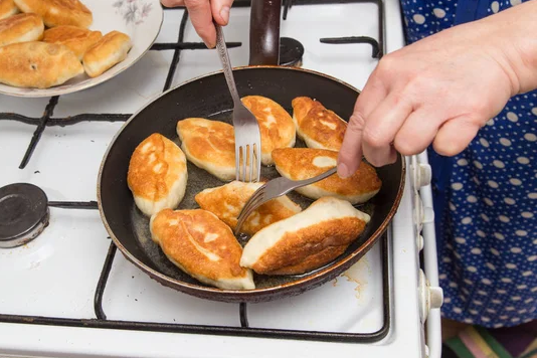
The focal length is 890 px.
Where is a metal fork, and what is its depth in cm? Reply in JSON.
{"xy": [240, 121], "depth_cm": 78.8}
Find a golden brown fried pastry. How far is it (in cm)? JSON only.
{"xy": [305, 238], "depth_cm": 67.9}
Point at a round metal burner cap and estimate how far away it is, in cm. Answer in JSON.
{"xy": [12, 214], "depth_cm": 78.3}
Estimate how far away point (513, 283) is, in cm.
103.8
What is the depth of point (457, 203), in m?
0.98
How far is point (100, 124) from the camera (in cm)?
88.0
